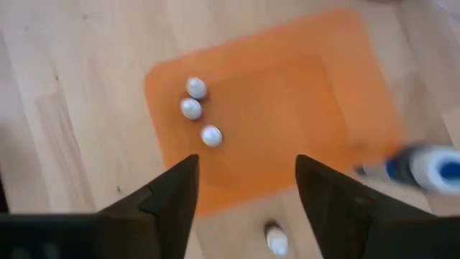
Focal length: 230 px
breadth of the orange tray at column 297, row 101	15.6 cm
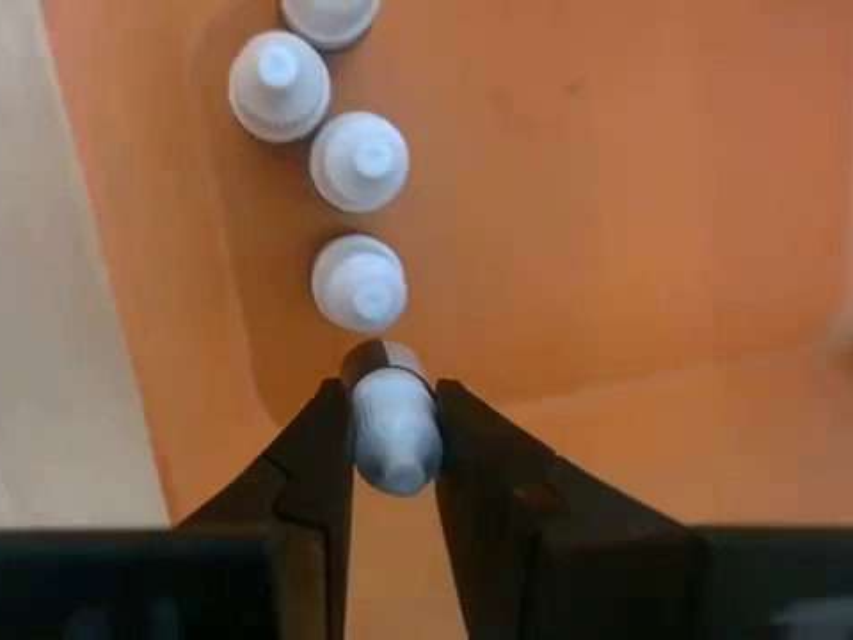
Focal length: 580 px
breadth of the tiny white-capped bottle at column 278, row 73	2.0 cm
